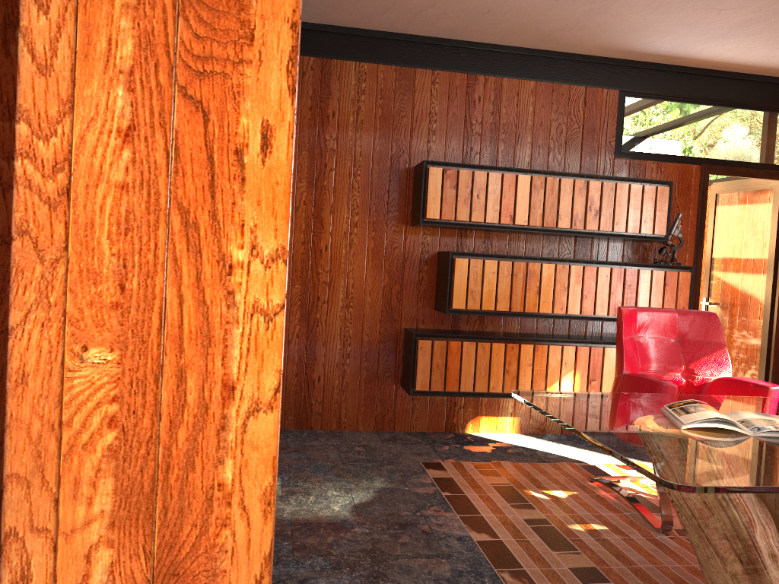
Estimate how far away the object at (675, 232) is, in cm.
449.2
